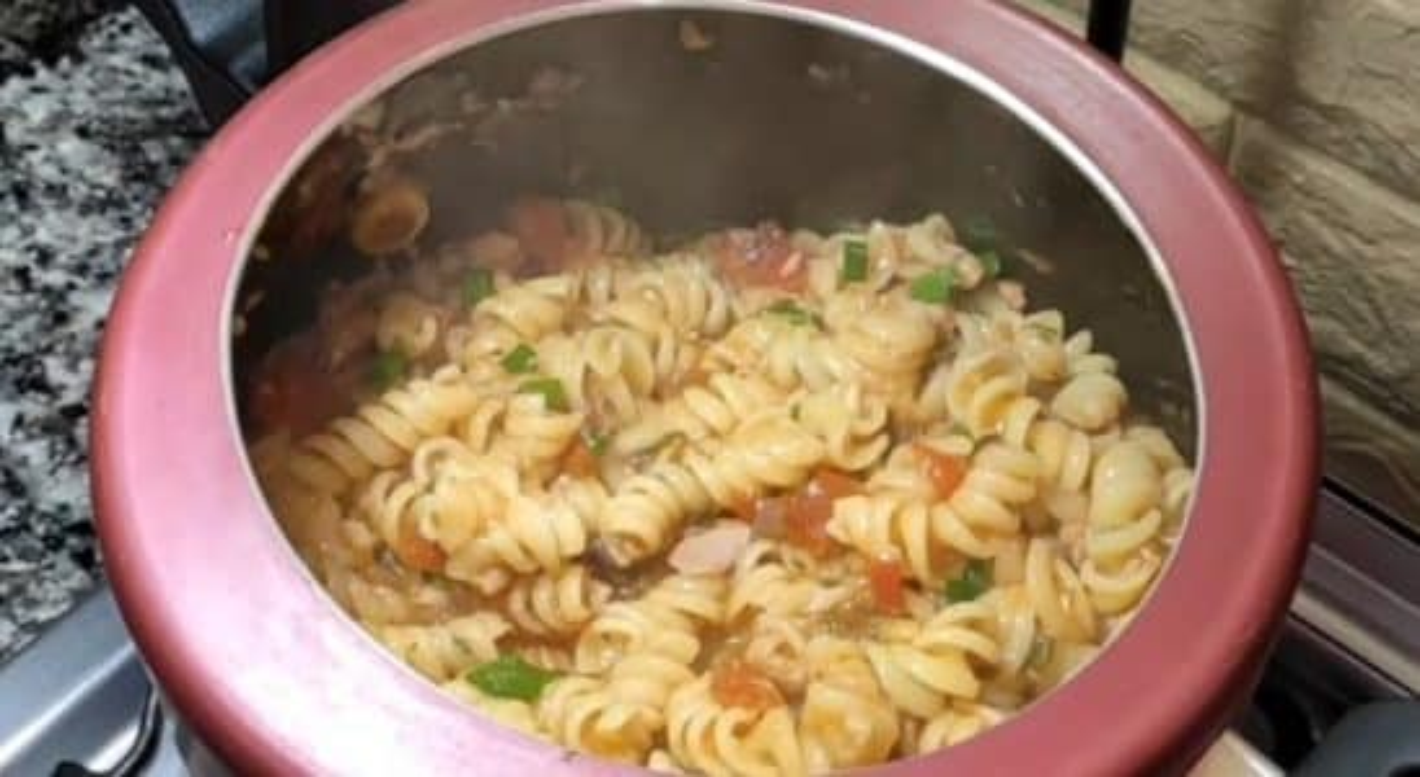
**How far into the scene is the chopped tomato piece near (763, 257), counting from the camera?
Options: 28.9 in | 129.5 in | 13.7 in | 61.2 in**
28.9 in

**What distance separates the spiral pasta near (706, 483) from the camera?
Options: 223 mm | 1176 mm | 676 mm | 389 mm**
676 mm

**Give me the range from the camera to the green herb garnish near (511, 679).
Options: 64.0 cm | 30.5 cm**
64.0 cm

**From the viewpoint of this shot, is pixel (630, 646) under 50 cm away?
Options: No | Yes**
No

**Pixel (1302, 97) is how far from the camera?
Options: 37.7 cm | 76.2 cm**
76.2 cm

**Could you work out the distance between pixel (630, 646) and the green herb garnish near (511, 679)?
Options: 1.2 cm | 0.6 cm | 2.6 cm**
2.6 cm

